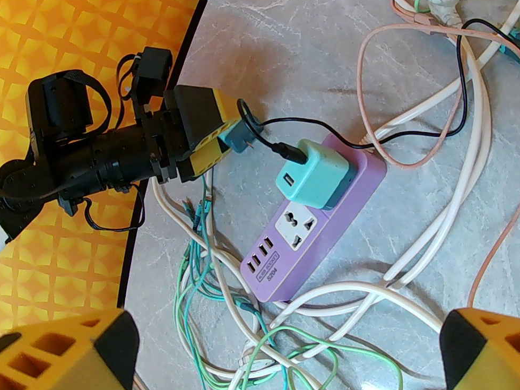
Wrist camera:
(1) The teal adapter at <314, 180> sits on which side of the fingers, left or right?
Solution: Going by the photo, right.
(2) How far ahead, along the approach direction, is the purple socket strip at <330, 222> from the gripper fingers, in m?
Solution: I'd say 0.157 meters.
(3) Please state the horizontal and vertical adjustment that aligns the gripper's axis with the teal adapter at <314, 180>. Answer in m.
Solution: Aligning the claw with the teal adapter at <314, 180> in gripper coordinates takes 0.020 meters to the right and 0.042 meters down.
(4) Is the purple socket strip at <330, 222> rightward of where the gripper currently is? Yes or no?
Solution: Yes.
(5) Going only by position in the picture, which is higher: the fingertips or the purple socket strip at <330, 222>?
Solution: The purple socket strip at <330, 222> is higher in the picture.
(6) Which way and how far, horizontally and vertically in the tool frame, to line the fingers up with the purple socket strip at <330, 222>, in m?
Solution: The gripper should go 0.036 meters to the right and 0.090 meters down.
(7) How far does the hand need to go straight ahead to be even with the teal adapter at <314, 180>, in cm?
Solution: About 14.3 centimeters along the axis.
